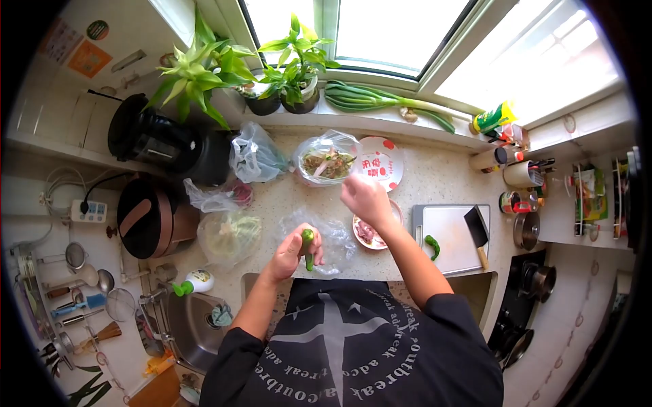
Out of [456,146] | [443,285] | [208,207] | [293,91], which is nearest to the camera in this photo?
[443,285]

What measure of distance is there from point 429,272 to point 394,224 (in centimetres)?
12.5

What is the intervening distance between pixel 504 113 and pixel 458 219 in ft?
1.524

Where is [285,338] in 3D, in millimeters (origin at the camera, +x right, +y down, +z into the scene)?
(-62, 250, 311)

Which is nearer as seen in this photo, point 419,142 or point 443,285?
point 443,285

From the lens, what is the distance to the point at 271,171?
25.51 inches

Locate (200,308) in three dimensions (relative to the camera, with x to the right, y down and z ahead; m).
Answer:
(-0.663, 0.609, 0.909)

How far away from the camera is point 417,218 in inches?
28.35

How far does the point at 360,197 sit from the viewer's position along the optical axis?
40.9cm

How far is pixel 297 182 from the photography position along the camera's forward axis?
754 millimetres

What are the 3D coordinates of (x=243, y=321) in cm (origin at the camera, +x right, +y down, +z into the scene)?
(-16.2, 25.7, 36.4)

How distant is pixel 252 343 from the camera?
34.0 centimetres

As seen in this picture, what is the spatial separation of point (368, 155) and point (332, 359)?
65.1cm

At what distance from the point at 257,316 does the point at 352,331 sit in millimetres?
197

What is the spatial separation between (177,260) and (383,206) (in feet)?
2.827

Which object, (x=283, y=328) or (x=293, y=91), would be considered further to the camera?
(x=293, y=91)

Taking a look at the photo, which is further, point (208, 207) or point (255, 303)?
point (208, 207)

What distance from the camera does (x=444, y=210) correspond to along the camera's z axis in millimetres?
721

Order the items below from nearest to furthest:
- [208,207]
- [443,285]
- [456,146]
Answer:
[443,285], [208,207], [456,146]

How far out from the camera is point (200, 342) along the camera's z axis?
0.849 metres

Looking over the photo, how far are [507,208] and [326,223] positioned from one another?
32.91 inches

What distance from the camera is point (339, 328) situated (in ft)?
1.041

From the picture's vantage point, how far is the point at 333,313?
0.375 meters
